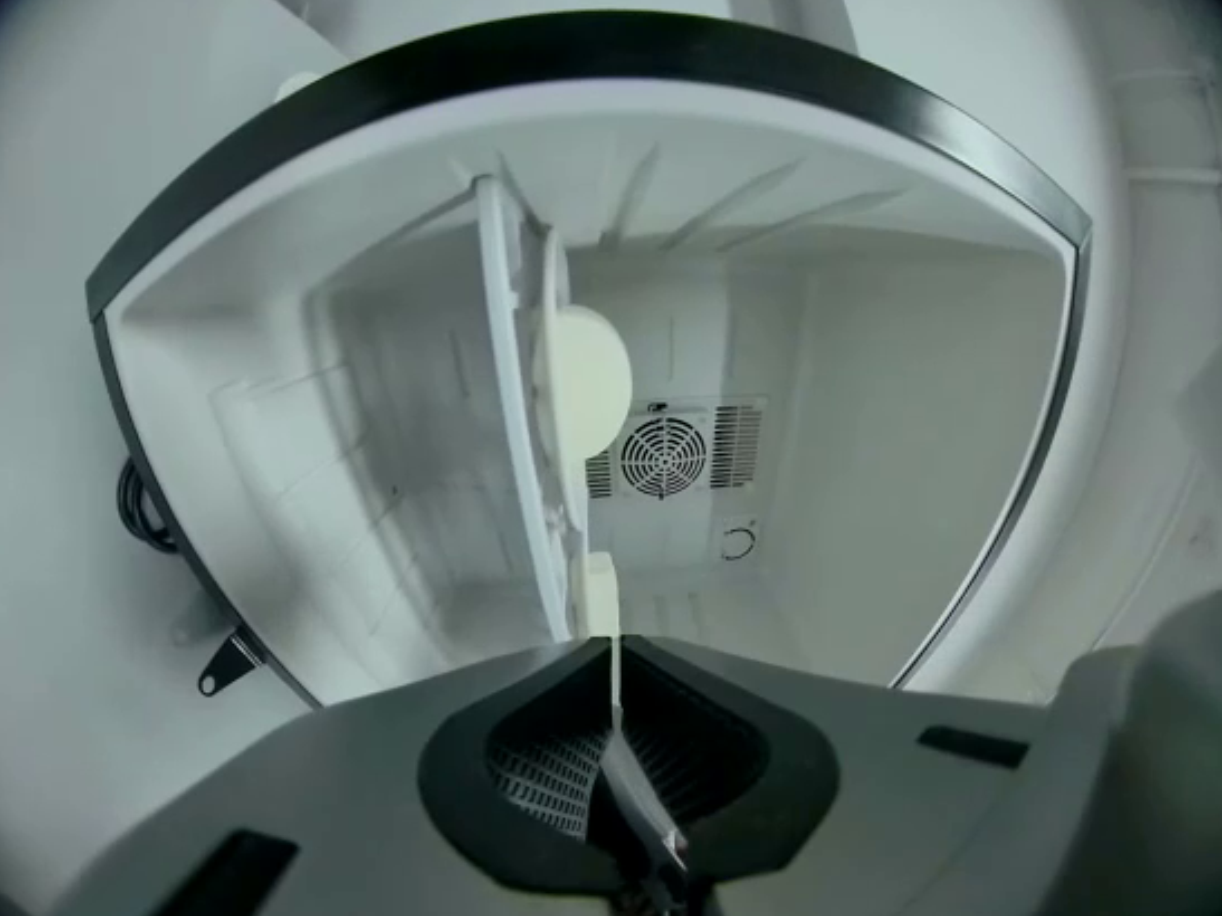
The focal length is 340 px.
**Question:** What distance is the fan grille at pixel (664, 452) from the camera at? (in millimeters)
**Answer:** approx. 306 mm

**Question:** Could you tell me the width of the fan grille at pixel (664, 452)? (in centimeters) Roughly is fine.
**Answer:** approx. 8 cm

